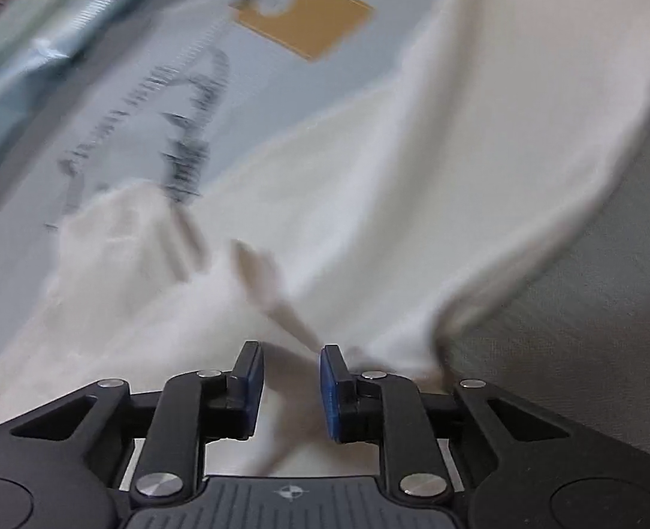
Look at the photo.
Prompt: distance camera the point at column 157, row 357
In inches, please.
Response: 6.7 inches

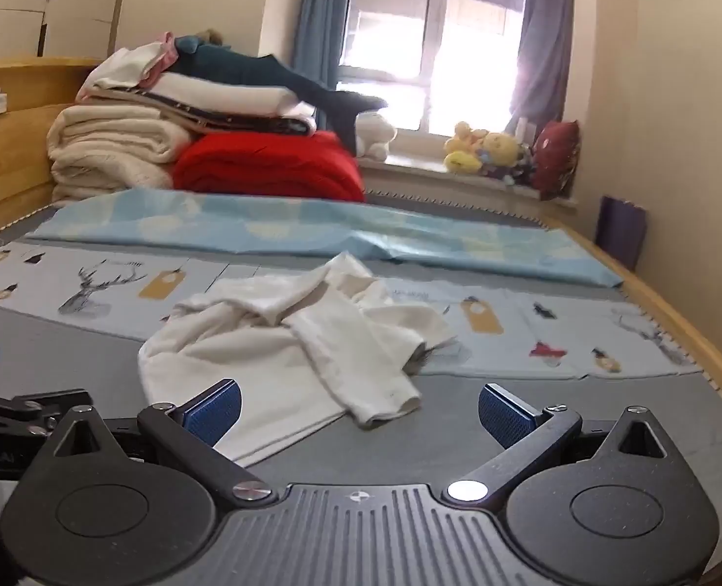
Prompt: distance camera the point at column 140, row 143
In inches, please.
Response: 38.0 inches

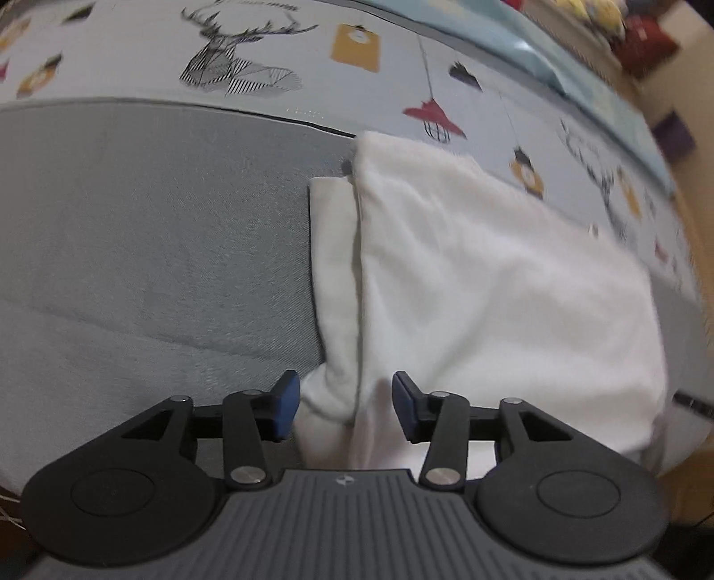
Prompt: distance camera the point at column 333, row 513
In inches, please.
Response: 2.0 inches

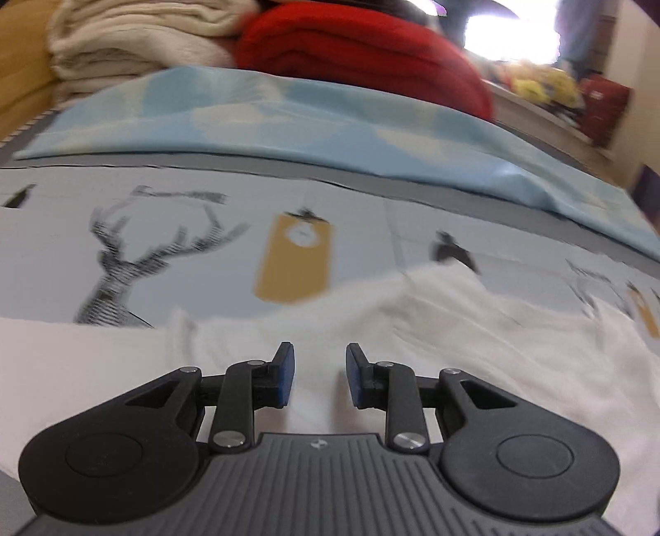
Prompt: distance camera the point at column 555, row 290
In inches, please.
Response: 12.0 inches

